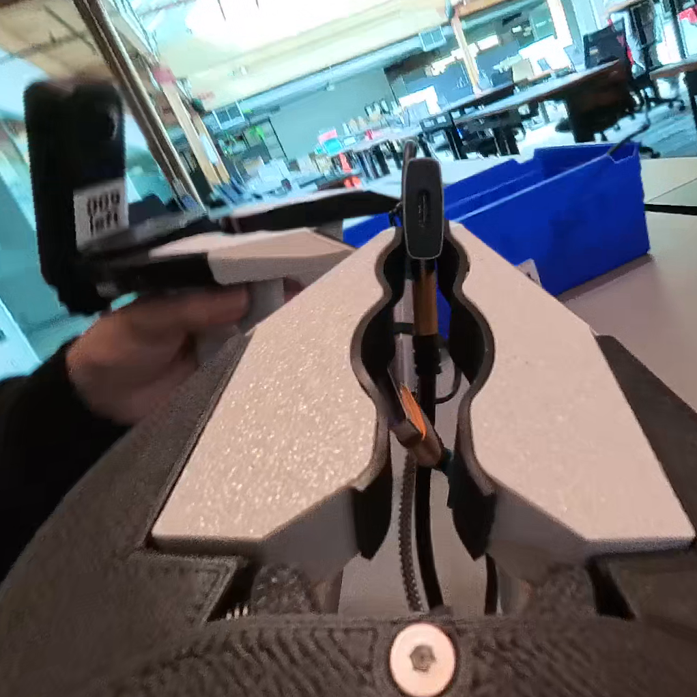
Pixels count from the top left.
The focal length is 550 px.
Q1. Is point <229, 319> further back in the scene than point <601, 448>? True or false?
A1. true

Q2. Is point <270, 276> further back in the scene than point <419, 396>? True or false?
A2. true

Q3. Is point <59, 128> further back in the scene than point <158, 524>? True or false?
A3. true

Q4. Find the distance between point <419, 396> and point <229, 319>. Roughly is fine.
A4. 0.15 meters

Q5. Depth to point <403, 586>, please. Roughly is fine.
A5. 0.27 meters

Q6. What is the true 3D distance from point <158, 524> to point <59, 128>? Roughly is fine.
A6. 0.26 meters

